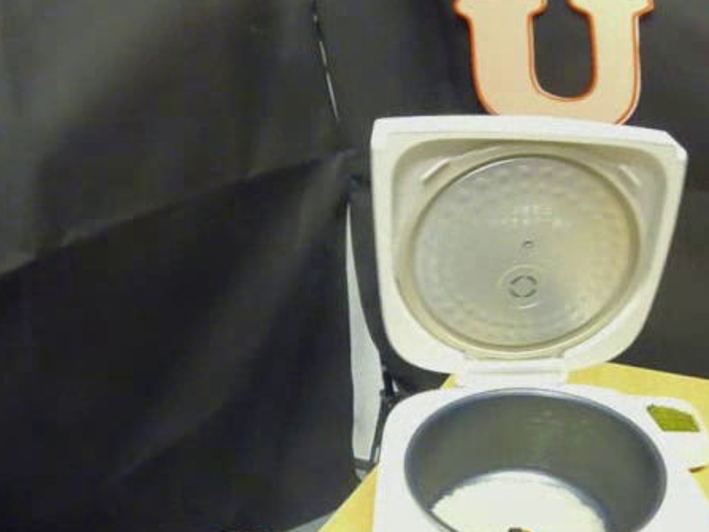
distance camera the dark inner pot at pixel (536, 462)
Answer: 42.4 centimeters
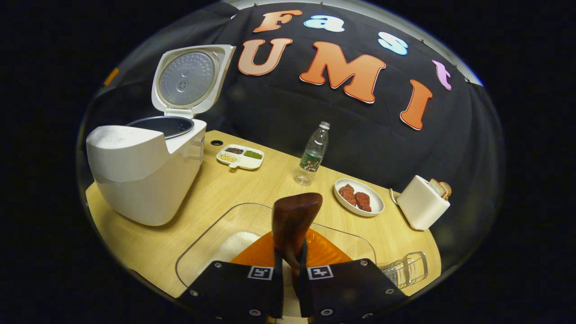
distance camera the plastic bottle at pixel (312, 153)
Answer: 43.0 centimeters
